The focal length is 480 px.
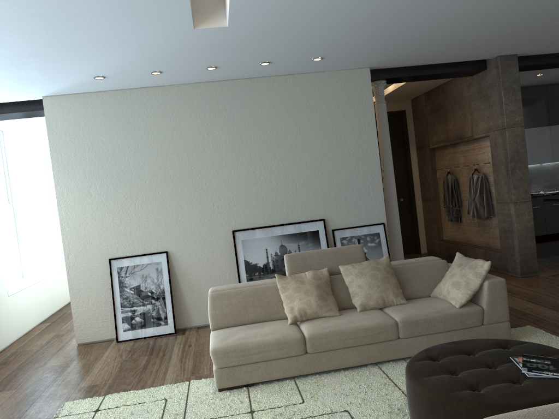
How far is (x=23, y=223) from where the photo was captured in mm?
7672

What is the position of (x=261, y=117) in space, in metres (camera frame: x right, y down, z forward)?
(-0.22, -1.16, 6.05)

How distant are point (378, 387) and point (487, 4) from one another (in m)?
3.42

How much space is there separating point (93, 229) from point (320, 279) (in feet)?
9.74

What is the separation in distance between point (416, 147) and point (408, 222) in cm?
146

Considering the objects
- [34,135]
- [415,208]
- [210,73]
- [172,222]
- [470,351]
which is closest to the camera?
[470,351]

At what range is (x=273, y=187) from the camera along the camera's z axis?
6.10m

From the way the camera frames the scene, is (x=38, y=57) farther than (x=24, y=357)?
No

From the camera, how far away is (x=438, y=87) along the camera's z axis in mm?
8178

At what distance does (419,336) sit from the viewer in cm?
407

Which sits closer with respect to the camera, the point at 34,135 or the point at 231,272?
the point at 231,272

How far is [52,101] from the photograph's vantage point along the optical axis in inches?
226

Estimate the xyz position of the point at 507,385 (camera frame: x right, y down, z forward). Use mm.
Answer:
(1247, 964, 2642)

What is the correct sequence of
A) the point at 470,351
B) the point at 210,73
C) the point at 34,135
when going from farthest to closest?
the point at 34,135 → the point at 210,73 → the point at 470,351

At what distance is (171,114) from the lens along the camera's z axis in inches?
233

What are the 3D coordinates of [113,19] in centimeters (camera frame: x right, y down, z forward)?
(-125, -143, 365)

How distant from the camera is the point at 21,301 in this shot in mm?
6732

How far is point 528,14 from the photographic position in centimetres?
477

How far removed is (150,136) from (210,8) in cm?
221

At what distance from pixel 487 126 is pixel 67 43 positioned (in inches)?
218

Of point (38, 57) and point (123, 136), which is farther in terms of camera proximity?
point (123, 136)

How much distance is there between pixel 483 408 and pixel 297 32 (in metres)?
3.44

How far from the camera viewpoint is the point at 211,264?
19.8 feet
